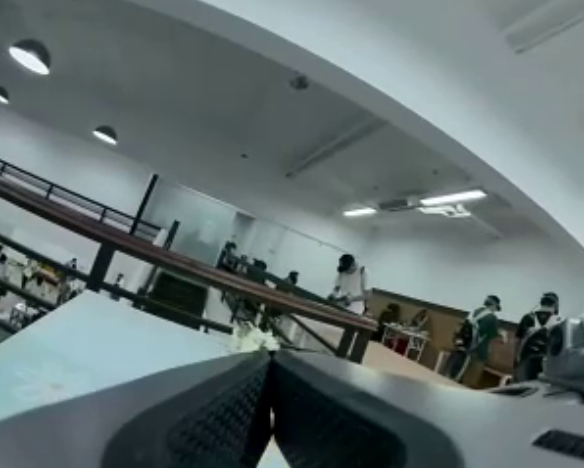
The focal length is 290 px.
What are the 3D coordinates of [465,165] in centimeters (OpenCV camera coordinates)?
(115.9, -43.8, 181.3)

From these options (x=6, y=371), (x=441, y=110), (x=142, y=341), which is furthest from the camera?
(x=441, y=110)

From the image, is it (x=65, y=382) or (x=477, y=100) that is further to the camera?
(x=477, y=100)

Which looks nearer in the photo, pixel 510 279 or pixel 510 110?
pixel 510 110

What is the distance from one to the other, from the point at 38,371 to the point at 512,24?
326.3 cm

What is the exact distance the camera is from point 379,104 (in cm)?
154.6

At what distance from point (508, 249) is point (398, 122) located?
3.96m

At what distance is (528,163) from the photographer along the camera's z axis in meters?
1.90

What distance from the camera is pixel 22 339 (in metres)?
0.46

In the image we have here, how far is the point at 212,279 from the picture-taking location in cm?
121.0

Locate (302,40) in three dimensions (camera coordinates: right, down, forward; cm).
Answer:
(6.7, -95.7, 129.4)

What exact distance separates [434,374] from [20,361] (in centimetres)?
219.1

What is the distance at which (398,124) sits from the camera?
1656 mm

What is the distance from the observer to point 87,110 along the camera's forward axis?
491.6cm

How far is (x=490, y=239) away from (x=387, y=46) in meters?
4.34

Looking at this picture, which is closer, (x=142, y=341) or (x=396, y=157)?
(x=142, y=341)

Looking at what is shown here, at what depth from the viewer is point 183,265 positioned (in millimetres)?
1173

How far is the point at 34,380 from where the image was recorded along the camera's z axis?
380 millimetres

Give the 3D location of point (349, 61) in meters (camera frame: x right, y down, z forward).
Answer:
(0.312, -0.885, 1.381)

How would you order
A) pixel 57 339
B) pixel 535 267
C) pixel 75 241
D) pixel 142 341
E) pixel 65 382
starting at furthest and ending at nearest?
1. pixel 75 241
2. pixel 535 267
3. pixel 142 341
4. pixel 57 339
5. pixel 65 382

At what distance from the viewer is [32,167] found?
5.01 meters

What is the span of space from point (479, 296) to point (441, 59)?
13.386 feet

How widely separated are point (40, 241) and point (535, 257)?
888.2 cm
